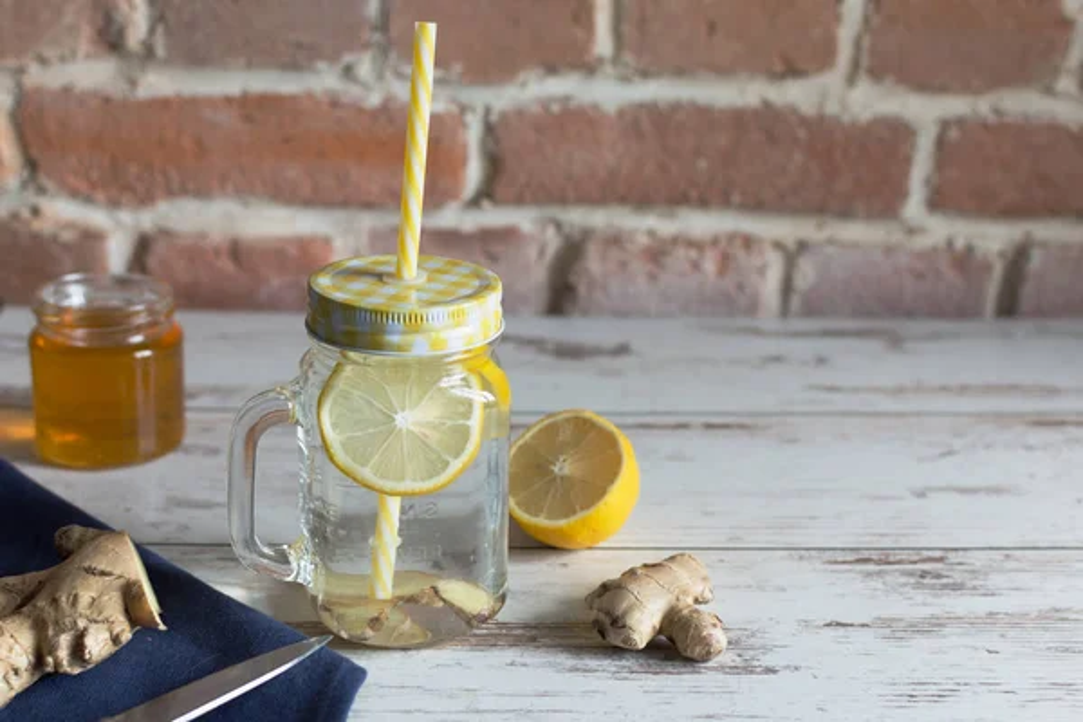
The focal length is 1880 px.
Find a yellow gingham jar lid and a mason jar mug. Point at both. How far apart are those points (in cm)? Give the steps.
Yellow gingham jar lid: pixel (405, 305), depth ≈ 61.7 cm
Mason jar mug: pixel (388, 455), depth ≈ 63.7 cm
Gap in the image plane ≈ 5.1 cm
Depth gap = 63.7 - 61.7 = 2.0 cm
Straight-line distance = √(gap in the image plane² + depth gap²) = √(5.1² + 2.0²) = 5.5 cm
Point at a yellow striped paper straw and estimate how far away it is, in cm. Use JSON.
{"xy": [407, 268], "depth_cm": 64.5}
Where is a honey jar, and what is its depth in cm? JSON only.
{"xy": [107, 370], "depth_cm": 78.7}
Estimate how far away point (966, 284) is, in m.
1.05
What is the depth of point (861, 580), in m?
0.71
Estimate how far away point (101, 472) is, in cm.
79.5
